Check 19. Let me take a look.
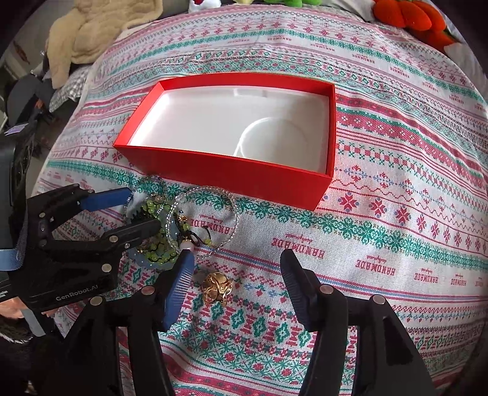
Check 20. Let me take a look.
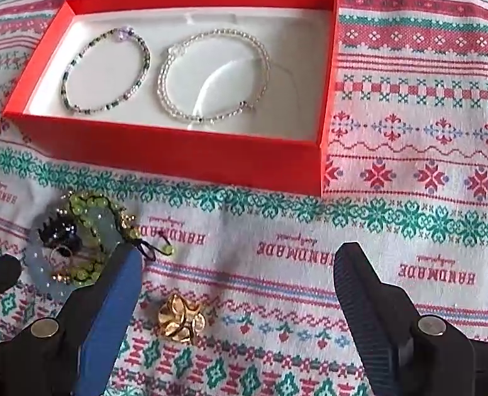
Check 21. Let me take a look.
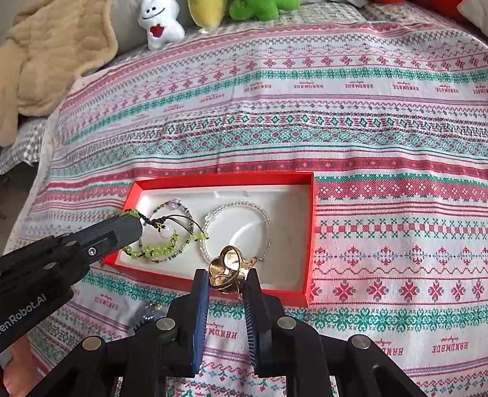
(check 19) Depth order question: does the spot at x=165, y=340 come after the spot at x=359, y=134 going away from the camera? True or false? false
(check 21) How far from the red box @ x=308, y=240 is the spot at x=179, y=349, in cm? 11.2 centimetres
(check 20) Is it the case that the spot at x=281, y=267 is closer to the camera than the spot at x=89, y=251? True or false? true
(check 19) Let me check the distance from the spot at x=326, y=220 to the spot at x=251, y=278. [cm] 7.4 centimetres
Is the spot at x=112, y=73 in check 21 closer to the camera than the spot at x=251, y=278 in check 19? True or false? false
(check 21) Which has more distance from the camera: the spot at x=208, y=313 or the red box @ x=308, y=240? the spot at x=208, y=313
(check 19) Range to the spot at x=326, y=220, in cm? 13.5 centimetres
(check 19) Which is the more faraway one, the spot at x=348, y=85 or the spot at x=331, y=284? the spot at x=348, y=85
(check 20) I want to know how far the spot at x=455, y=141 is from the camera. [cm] 19.2 centimetres
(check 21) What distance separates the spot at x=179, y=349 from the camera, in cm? 6.4 centimetres
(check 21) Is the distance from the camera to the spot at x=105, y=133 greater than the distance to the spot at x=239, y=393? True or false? true
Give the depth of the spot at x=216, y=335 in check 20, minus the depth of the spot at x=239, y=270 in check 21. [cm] 6.2 centimetres
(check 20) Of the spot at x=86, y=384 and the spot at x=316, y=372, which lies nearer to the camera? the spot at x=86, y=384
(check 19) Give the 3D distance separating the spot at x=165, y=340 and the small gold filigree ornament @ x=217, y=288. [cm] 7.2 centimetres
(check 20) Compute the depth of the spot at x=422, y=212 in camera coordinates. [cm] 17.9 centimetres
